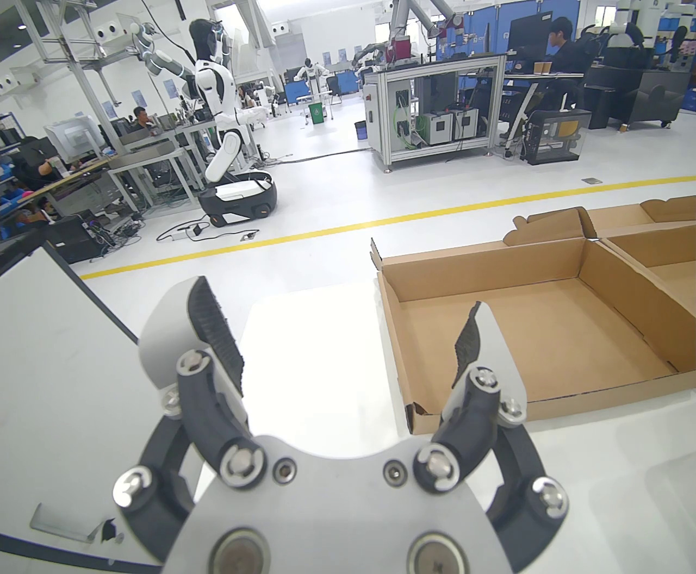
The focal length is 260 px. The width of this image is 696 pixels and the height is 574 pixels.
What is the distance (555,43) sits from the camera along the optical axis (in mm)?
2241

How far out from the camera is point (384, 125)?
265.8 cm

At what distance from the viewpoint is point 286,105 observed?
6.234m

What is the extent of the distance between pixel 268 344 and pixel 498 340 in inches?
14.43

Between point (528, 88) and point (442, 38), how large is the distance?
1.189m

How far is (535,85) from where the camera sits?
2216 millimetres

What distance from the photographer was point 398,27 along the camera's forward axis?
2.479 meters

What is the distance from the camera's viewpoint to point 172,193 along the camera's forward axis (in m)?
3.556

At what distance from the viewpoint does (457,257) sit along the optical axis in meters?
0.397

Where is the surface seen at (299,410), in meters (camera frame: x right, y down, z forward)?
(-0.050, 0.149, 0.322)

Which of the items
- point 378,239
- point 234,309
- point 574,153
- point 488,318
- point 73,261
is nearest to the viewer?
point 488,318

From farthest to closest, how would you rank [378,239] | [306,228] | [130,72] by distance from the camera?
[130,72] > [306,228] > [378,239]

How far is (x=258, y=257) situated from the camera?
1.961 meters

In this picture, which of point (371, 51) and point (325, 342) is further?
point (371, 51)

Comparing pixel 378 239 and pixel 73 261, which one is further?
pixel 73 261

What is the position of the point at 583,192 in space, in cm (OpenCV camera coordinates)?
(189.1, -76.6, 189.6)

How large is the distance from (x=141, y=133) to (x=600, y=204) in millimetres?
4868

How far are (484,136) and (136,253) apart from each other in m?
3.876

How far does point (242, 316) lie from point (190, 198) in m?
2.447

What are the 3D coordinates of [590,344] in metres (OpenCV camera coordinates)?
(0.311, 0.067, 0.304)

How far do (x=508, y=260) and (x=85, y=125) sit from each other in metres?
4.580

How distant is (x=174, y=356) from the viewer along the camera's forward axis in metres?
0.086

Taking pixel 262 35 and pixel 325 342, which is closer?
pixel 325 342
